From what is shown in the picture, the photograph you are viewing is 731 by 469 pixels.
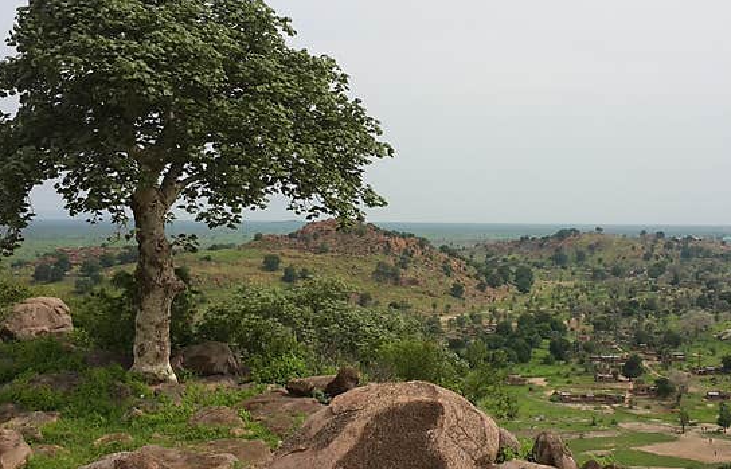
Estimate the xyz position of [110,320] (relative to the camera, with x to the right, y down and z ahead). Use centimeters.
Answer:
(-750, 259, 2189)

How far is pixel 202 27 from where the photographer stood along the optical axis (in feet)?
61.4

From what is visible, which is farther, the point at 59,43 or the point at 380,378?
the point at 380,378

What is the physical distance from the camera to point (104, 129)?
18108 millimetres

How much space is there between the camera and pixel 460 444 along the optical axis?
9.44 metres

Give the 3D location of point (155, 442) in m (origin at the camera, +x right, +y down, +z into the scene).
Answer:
(-4.64, 4.64, 16.06)

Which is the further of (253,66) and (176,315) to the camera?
(176,315)

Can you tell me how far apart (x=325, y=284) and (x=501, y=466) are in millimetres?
19790

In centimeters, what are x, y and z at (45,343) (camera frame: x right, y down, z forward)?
(-927, 321, 2161)

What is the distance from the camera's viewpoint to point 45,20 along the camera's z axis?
1833 cm

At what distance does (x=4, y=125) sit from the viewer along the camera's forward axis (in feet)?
64.5

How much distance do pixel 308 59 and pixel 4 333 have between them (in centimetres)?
1420

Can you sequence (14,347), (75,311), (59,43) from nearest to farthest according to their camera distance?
(59,43)
(14,347)
(75,311)

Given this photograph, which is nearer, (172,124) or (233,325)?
(172,124)

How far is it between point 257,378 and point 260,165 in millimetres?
6569

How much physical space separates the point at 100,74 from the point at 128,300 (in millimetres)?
7630

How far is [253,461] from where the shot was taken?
48.3 feet

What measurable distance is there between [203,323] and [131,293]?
2.78 m

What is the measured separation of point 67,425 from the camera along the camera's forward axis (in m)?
16.9

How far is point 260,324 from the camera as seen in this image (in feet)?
76.7

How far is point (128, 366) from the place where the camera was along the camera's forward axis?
67.3 feet

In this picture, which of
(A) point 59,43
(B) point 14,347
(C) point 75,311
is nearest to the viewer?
(A) point 59,43

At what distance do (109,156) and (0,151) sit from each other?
3.60 metres
